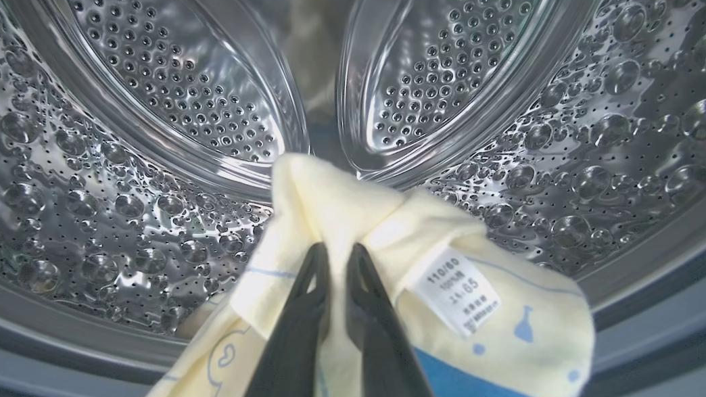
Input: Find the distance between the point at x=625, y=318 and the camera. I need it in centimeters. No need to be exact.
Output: ~13 centimeters.
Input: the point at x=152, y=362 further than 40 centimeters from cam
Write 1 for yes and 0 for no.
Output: 0
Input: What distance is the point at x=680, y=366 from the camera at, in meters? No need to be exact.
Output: ~0.11 meters.
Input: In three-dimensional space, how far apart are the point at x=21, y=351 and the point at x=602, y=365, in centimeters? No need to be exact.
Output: ~24 centimeters.
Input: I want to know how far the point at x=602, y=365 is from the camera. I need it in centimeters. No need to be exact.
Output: ~13 centimeters.
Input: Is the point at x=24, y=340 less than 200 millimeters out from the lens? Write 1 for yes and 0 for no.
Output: 1
